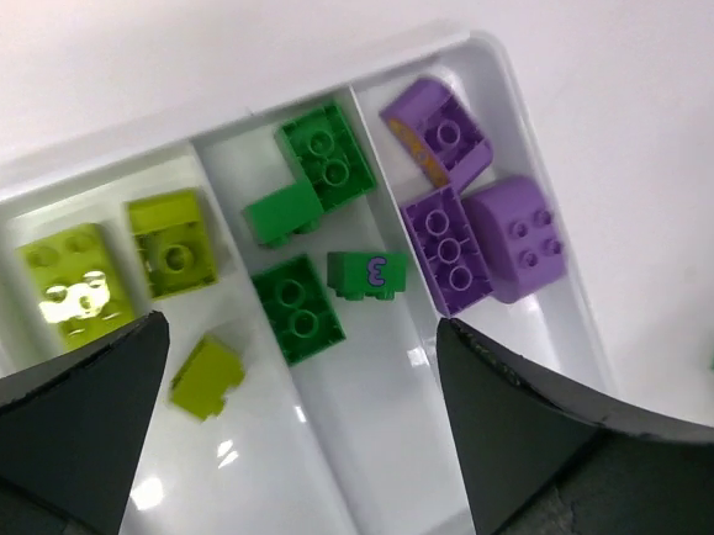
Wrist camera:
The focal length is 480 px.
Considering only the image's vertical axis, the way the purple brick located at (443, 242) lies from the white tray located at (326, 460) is up.
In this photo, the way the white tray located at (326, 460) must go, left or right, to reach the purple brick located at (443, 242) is right.
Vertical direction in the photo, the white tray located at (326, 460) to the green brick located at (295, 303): up.
